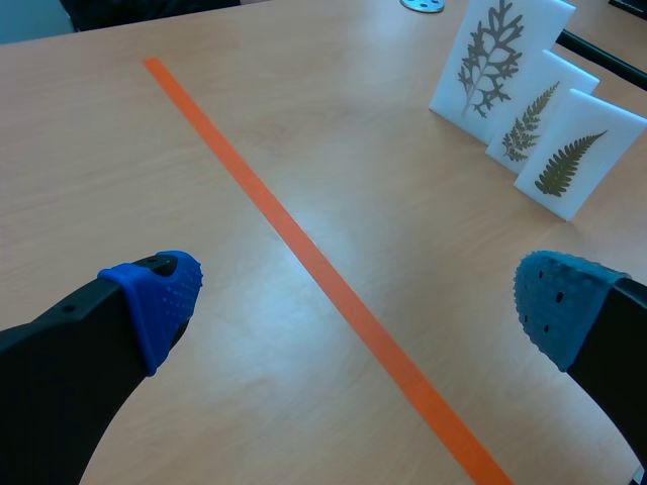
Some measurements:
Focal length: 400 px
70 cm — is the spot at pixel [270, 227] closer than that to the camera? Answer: yes
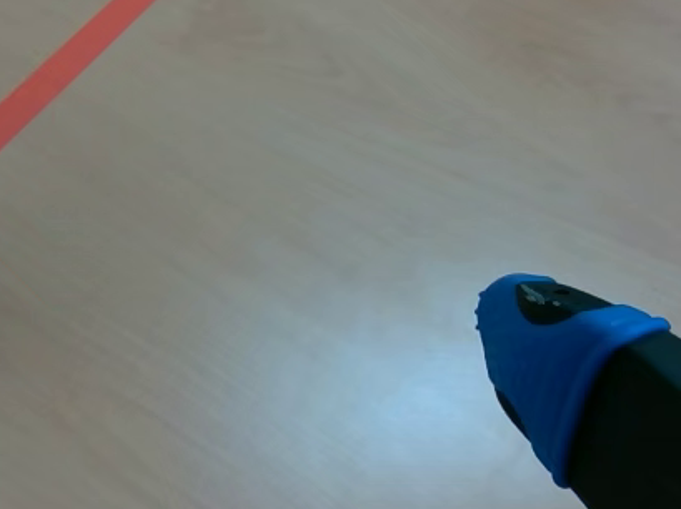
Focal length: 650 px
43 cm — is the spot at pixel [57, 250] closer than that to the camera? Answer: yes
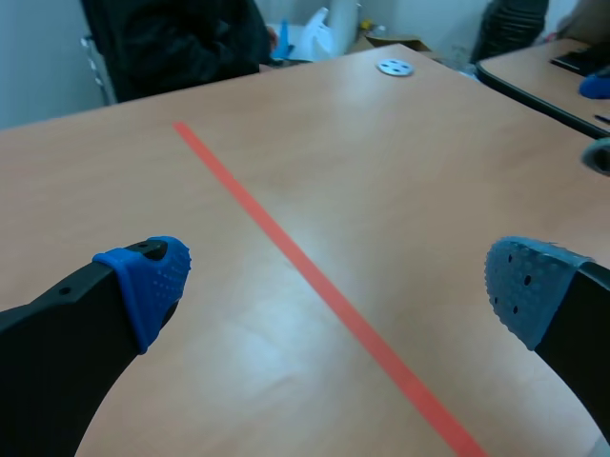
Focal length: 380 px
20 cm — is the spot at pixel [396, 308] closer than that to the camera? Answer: no
